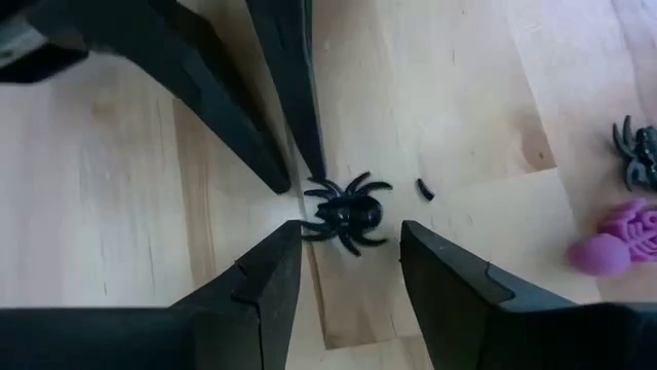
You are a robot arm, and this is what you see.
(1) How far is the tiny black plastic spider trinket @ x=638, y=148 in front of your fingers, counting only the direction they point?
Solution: 0.6 centimetres
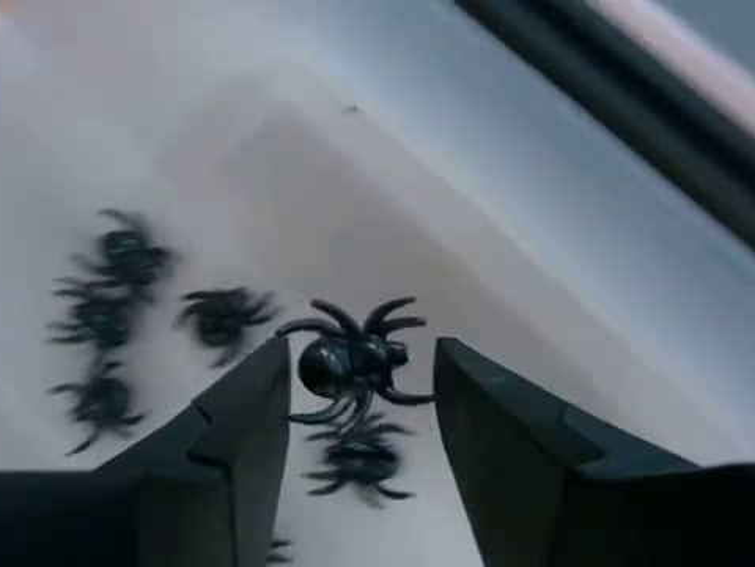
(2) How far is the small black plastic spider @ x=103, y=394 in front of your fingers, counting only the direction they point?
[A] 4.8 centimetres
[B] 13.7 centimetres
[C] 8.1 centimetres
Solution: A
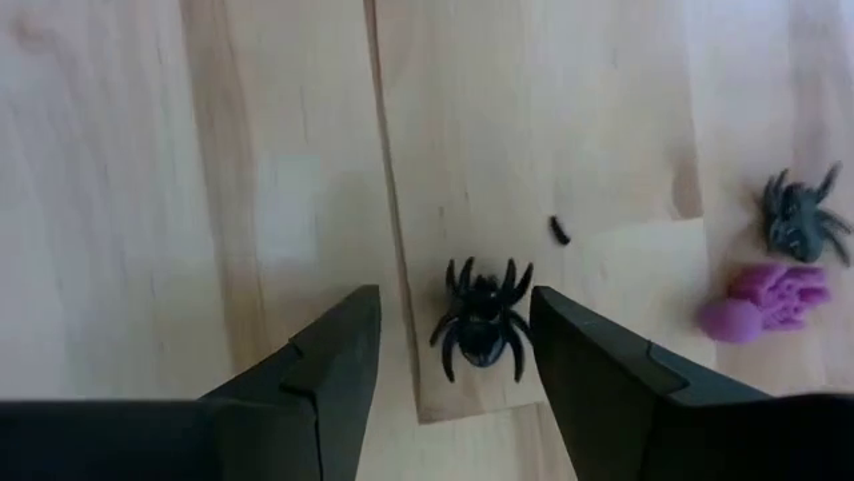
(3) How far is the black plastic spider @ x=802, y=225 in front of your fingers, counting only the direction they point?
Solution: 2.0 centimetres
